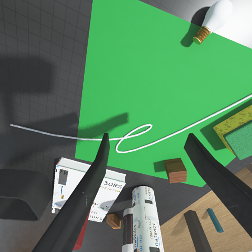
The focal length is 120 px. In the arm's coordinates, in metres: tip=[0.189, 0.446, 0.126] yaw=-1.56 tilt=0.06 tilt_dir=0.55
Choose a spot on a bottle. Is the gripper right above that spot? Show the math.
Bottle: at (128, 231)
Spot straight below the gripper: (140, 107)
Gap right in the picture ≈ -0.013 m
Gap up in the picture ≈ -0.320 m
Picture right, in the arm's axes = (cos(yaw), sin(yaw)) = (cos(-1.56), sin(-1.56)) = (0.011, -1.000)
Picture up, in the arm's axes = (-sin(yaw), cos(yaw)) = (1.000, 0.011)
Move = gap right × picture right + gap up × picture up = -0.013 × (0.011, -1.000) + (-0.320) × (1.000, 0.011) = (-0.320, 0.009) m
Goal = tip + move = (0.189, 0.446) + (-0.320, 0.009) = (-0.131, 0.455) m
Distance to move = √((-0.320)² + 0.009²) = 0.320 m
Lined up (within 0.02 m)? 0.320 ≥ 0.02, so no
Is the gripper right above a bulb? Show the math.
Bulb: at (214, 19)
Spot straight below the gripper: (140, 107)
Gap right in the picture ≈ 0.063 m
Gap up in the picture ≈ 0.100 m
Picture right, in the arm's axes = (cos(yaw), sin(yaw)) = (cos(-1.56), sin(-1.56)) = (0.011, -1.000)
Picture up, in the arm's axes = (-sin(yaw), cos(yaw)) = (1.000, 0.011)
Move = gap right × picture right + gap up × picture up = 0.063 × (0.011, -1.000) + 0.100 × (1.000, 0.011) = (0.101, -0.062) m
Goal = tip + move = (0.189, 0.446) + (0.101, -0.062) = (0.290, 0.384) m
Distance to move = √(0.101² + (-0.062)²) = 0.119 m
Lined up (within 0.02 m)? 0.119 ≥ 0.02, so no
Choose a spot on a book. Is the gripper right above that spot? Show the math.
Book: at (71, 178)
Spot straight below the gripper: (140, 107)
Gap right in the picture ≈ -0.136 m
Gap up in the picture ≈ -0.154 m
Picture right, in the arm's axes = (cos(yaw), sin(yaw)) = (cos(-1.56), sin(-1.56)) = (0.011, -1.000)
Picture up, in the arm's axes = (-sin(yaw), cos(yaw)) = (1.000, 0.011)
Move = gap right × picture right + gap up × picture up = -0.136 × (0.011, -1.000) + (-0.154) × (1.000, 0.011) = (-0.155, 0.134) m
Goal = tip + move = (0.189, 0.446) + (-0.155, 0.134) = (0.034, 0.580) m
Distance to move = √((-0.155)² + 0.134²) = 0.205 m
Lined up (within 0.02 m)? 0.205 ≥ 0.02, so no
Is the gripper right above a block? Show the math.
Block: at (175, 170)
Spot straight below the gripper: (140, 107)
Gap right in the picture ≈ 0.070 m
Gap up in the picture ≈ -0.110 m
Picture right, in the arm's axes = (cos(yaw), sin(yaw)) = (cos(-1.56), sin(-1.56)) = (0.011, -1.000)
Picture up, in the arm's axes = (-sin(yaw), cos(yaw)) = (1.000, 0.011)
Move = gap right × picture right + gap up × picture up = 0.070 × (0.011, -1.000) + (-0.110) × (1.000, 0.011) = (-0.109, -0.071) m
Goal = tip + move = (0.189, 0.446) + (-0.109, -0.071) = (0.080, 0.375) m
Distance to move = √((-0.109)² + (-0.071)²) = 0.130 m
Lined up (within 0.02 m)? 0.130 ≥ 0.02, so no
